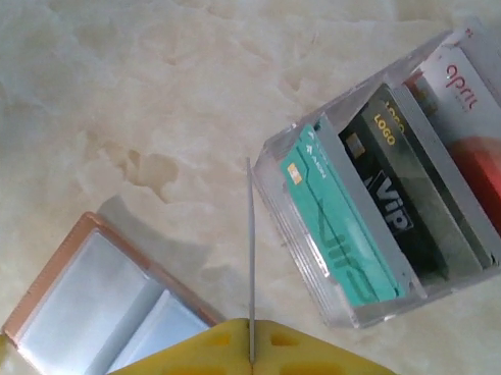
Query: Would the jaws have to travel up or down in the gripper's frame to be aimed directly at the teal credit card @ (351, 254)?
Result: Down.
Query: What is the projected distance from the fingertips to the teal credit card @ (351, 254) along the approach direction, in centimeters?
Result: Approx. 9.4 centimetres.
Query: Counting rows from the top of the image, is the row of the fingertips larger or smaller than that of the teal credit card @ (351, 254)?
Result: Larger.
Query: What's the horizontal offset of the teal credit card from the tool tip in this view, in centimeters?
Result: 5.1 centimetres to the right.
